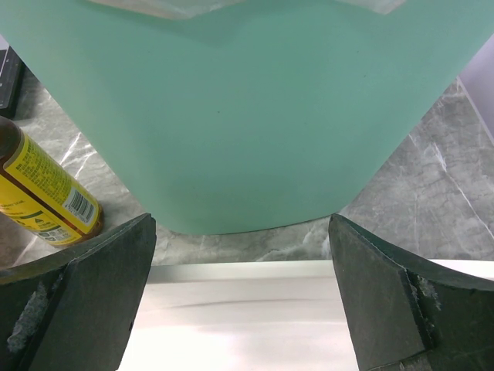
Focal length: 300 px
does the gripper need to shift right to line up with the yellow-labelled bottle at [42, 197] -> no
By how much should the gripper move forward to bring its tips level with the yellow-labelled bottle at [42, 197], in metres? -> 0.022 metres
